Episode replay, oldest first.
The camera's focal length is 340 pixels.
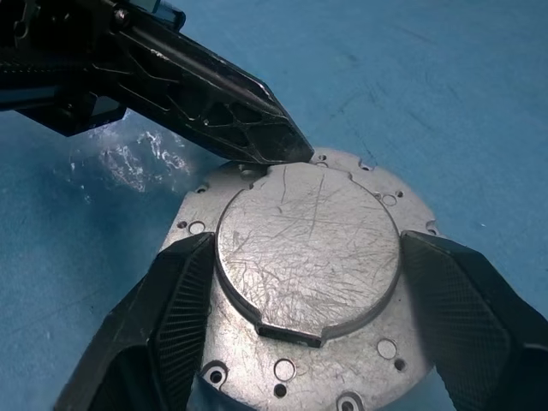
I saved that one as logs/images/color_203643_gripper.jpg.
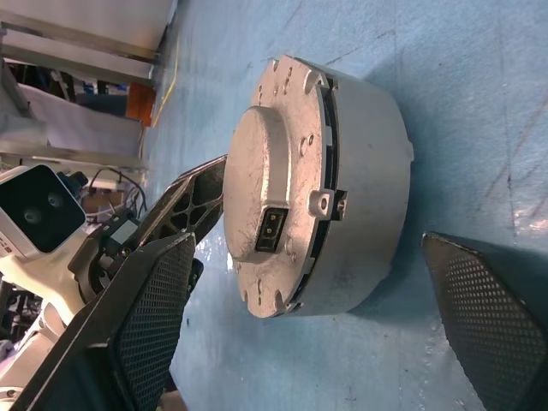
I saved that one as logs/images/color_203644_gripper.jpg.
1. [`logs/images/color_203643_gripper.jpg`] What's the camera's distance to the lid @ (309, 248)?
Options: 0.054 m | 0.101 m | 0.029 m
0.101 m
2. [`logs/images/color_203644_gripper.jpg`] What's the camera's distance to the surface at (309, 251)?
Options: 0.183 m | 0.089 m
0.089 m
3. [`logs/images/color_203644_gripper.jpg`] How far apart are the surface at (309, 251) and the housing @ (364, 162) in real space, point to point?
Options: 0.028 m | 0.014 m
0.028 m
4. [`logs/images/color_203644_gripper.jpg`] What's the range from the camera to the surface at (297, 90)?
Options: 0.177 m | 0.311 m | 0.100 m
0.100 m
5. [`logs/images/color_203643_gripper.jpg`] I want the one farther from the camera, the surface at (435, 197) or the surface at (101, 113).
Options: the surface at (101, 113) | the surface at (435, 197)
the surface at (435, 197)
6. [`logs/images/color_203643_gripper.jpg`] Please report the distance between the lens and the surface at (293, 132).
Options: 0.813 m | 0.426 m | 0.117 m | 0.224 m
0.117 m
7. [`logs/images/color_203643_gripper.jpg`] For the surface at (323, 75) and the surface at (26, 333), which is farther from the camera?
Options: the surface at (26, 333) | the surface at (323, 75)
the surface at (323, 75)
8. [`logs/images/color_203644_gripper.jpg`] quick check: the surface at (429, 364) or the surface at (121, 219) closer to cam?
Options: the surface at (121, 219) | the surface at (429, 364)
the surface at (429, 364)
